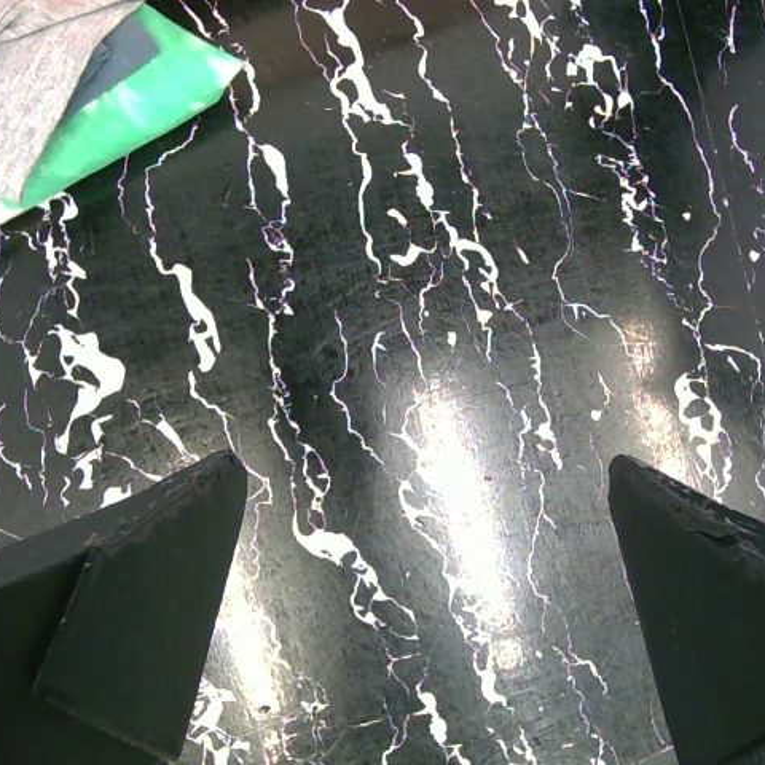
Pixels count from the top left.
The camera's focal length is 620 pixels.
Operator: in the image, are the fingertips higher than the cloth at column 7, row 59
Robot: no
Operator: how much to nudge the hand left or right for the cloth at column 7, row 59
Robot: left: 16.7 cm
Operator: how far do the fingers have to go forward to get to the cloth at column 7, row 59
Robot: ~17.0 cm
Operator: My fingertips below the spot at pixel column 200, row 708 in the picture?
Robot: no
